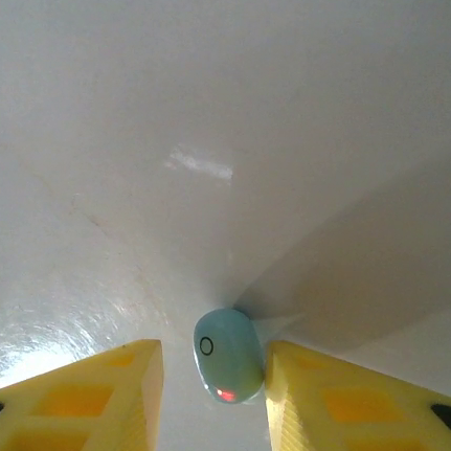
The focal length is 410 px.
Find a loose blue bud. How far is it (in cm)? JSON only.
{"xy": [226, 357], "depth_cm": 9.3}
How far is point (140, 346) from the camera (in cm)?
8.5
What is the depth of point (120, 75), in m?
0.083
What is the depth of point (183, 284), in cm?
10.7
